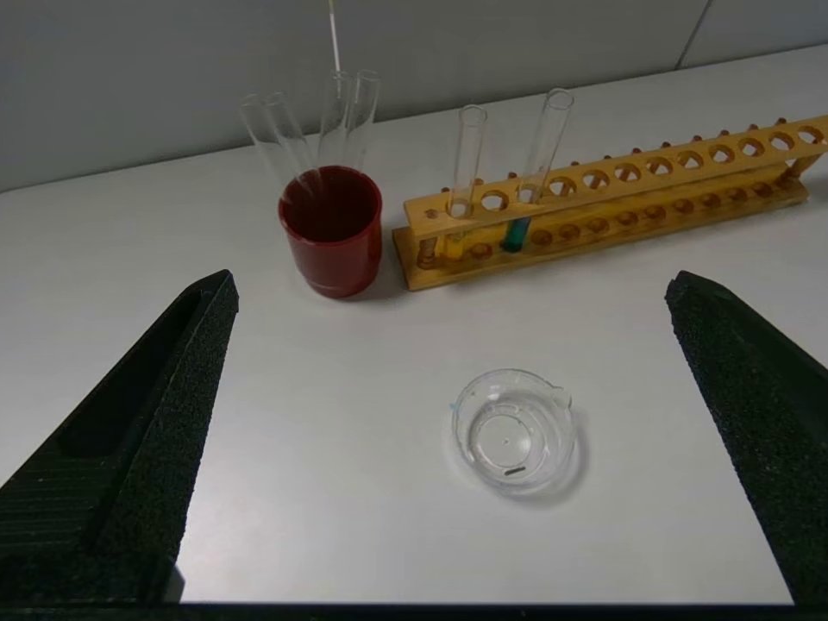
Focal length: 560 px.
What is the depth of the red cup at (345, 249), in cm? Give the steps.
True size ~ 10.4 cm
Endpoints: (319, 176), (360, 291)
Size in pixels = sqrt((360 - 319)**2 + (291 - 176)**2) = 122 px
Distance = focal length * true size / size in pixels = 560 * 10.4 / 122 = 47.7 cm
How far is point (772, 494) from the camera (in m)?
0.087
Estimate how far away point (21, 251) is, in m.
0.528
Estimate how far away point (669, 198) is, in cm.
53.5
